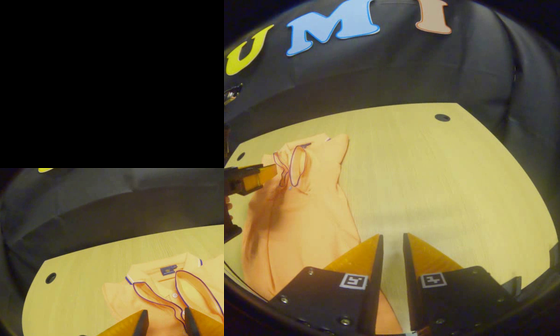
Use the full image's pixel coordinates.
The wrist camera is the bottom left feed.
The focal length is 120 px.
Operator: Work out how far point x=93, y=254 is from the worktop at pixel x=81, y=299. Measure in centimeters.
Robot: 20.1
Operator: Work out how far point x=220, y=192 is from point x=151, y=243. Measure in centimeters.
Robot: 36.0
Operator: Work out how far point x=216, y=330 is from point x=195, y=254. Measure in centimeters.
Robot: 25.3
